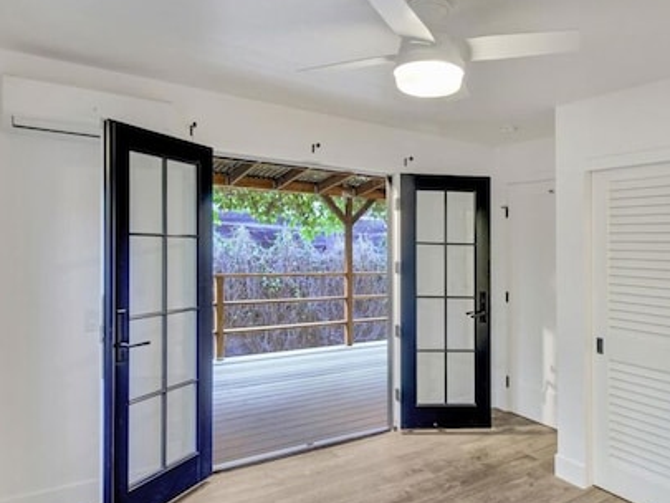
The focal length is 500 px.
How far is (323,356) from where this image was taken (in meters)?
7.25

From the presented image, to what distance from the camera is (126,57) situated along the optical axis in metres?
2.81

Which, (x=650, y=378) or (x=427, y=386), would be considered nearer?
(x=650, y=378)

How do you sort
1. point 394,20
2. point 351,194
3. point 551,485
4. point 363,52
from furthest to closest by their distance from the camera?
point 351,194
point 551,485
point 363,52
point 394,20

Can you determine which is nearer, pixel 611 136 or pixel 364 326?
pixel 611 136

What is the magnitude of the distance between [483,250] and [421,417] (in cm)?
151

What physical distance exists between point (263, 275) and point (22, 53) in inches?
190

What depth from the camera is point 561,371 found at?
3.20 m

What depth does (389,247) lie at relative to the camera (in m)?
4.25

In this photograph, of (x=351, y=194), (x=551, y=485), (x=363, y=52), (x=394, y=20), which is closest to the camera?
(x=394, y=20)

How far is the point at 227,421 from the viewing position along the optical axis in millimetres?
4589

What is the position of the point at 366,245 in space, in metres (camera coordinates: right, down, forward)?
(0.58, -0.10, 8.52)

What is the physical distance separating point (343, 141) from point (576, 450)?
2745 millimetres

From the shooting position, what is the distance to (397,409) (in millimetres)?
4156

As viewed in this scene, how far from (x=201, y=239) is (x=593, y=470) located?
9.60 ft

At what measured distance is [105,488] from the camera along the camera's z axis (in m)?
2.66

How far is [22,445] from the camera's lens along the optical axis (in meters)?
2.86

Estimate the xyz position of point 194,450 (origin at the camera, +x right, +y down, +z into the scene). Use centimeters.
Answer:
(-87, 126, 326)

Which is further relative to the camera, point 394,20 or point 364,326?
point 364,326

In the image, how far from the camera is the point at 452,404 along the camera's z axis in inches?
162

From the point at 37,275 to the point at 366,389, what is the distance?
140 inches

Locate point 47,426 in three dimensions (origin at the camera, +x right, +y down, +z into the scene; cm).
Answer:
(-154, 95, 292)

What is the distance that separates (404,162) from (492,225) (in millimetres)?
1070
